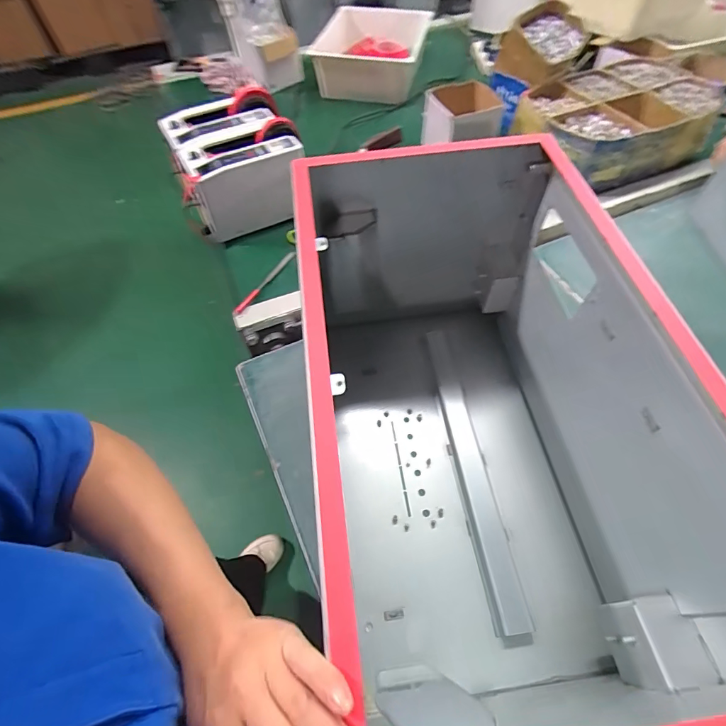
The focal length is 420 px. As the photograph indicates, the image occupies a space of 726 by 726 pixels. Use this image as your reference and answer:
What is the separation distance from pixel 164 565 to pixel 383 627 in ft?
1.01

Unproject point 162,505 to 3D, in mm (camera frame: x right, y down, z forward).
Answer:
(-152, 109, 316)

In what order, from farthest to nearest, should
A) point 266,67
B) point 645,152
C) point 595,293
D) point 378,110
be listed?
point 266,67 → point 378,110 → point 645,152 → point 595,293

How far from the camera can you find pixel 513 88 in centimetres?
99.2

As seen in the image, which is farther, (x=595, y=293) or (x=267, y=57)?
(x=267, y=57)

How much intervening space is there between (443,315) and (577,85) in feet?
2.24

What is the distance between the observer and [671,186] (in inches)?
35.92

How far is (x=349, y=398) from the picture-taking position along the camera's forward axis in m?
0.66

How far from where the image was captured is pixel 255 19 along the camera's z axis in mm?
1049

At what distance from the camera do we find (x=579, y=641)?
472 millimetres

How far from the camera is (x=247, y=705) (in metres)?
0.22

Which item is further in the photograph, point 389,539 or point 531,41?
point 531,41

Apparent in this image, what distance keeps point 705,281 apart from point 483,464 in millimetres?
580

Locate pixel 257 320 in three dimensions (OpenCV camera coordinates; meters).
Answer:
(-0.183, -0.073, 0.722)

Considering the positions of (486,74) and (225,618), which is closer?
(225,618)

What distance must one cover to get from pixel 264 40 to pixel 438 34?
0.58 meters

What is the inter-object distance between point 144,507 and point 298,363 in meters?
0.40

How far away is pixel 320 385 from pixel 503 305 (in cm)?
30.7

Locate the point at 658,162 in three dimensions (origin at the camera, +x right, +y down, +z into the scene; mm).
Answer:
(641, -436, 902)

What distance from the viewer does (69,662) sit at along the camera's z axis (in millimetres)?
199

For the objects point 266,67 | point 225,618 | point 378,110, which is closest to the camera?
point 225,618

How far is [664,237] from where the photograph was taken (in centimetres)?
83.2

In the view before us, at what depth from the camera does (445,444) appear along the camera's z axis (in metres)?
0.60
